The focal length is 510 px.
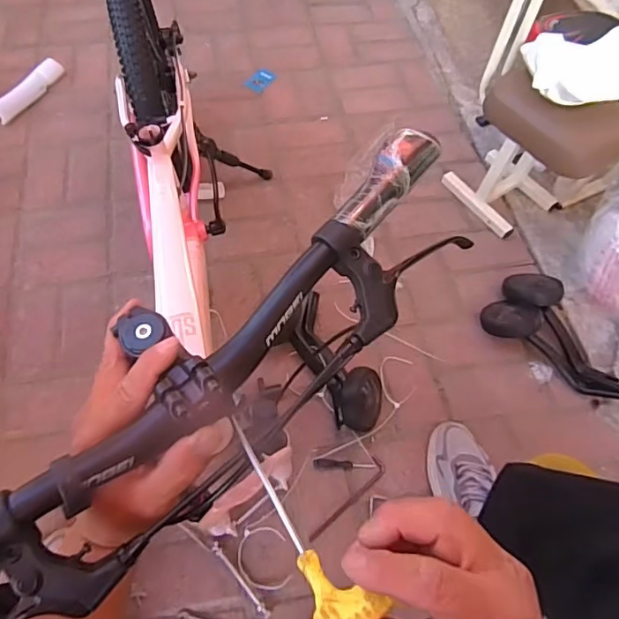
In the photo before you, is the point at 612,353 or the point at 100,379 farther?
the point at 612,353

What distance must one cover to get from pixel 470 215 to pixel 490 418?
449 millimetres

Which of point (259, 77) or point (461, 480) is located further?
point (259, 77)

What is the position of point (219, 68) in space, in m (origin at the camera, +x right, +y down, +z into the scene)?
(-0.243, -0.651, 1.282)

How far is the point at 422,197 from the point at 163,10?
0.90 meters

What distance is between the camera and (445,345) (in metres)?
1.04

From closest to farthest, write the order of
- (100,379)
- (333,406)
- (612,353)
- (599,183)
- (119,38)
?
1. (100,379)
2. (119,38)
3. (333,406)
4. (612,353)
5. (599,183)

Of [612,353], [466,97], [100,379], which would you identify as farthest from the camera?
[466,97]

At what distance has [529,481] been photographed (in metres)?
0.77

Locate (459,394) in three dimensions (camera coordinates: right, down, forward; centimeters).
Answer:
(27.6, 15.0, 101.5)

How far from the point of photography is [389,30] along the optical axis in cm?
137.1

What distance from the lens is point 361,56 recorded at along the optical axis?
1362 mm

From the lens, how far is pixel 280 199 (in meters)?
1.14

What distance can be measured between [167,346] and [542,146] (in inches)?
34.90

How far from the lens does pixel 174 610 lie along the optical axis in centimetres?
80.3

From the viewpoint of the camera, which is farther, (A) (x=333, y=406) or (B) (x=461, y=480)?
(A) (x=333, y=406)

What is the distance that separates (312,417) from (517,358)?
0.42m

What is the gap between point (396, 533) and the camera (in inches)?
11.99

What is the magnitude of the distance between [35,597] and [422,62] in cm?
145.5

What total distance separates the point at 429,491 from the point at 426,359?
23.4 cm

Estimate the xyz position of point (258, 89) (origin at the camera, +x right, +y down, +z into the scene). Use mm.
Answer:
(-136, -587, 1282)

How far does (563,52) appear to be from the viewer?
2.862 feet

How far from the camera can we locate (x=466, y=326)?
1.06 m
